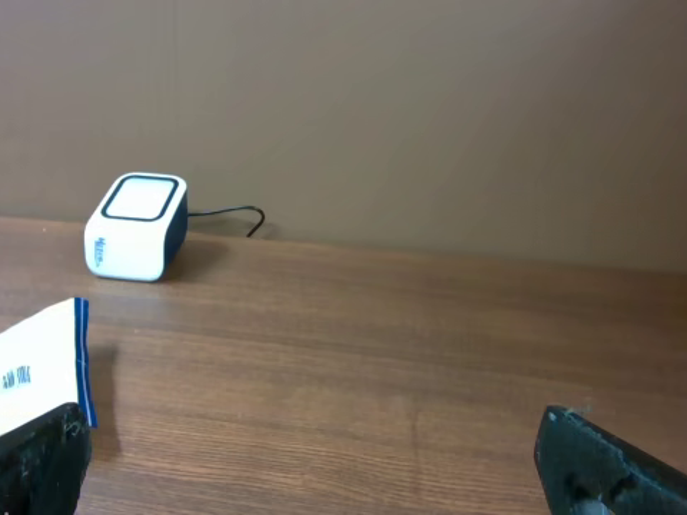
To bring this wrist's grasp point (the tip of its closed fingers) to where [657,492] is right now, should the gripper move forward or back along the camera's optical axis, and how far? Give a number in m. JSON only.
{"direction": "back", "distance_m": 0.029}

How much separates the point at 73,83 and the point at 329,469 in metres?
0.550

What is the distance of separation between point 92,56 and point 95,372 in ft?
1.311

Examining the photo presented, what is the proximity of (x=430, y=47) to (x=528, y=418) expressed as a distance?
402 millimetres

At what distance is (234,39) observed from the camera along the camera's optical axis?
0.534m

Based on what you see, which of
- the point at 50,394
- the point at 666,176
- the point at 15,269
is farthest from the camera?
the point at 666,176

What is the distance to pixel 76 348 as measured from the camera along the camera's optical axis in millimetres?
326

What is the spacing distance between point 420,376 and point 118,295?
0.313m

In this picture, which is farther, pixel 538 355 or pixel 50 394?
pixel 538 355

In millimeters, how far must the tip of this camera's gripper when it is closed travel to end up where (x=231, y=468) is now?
236

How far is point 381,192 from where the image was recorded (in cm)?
60.9

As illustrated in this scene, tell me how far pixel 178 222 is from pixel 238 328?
0.537ft

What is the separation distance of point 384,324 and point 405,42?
0.319m

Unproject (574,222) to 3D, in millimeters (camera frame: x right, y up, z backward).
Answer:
(298, 45, -619)

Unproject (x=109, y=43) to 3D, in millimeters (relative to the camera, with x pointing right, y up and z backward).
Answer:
(-282, 258, -538)

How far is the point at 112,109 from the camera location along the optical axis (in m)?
0.572

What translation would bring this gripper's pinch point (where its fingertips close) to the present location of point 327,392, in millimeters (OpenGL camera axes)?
(-7, -73, -275)

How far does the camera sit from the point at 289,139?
0.583 meters

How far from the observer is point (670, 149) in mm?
575

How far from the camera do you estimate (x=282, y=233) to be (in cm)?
63.9

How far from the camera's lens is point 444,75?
0.546 metres

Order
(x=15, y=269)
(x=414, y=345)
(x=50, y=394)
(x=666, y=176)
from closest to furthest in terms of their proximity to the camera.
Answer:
(x=50, y=394) < (x=414, y=345) < (x=15, y=269) < (x=666, y=176)

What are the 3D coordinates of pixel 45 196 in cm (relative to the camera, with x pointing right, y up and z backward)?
(-42.2, 8.6, -62.6)

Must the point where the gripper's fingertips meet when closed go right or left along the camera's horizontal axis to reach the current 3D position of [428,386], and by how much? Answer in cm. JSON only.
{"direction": "right", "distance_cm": 7.6}

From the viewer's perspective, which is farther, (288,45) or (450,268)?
(450,268)

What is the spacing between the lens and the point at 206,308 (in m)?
0.461

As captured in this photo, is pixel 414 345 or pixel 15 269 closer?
pixel 414 345
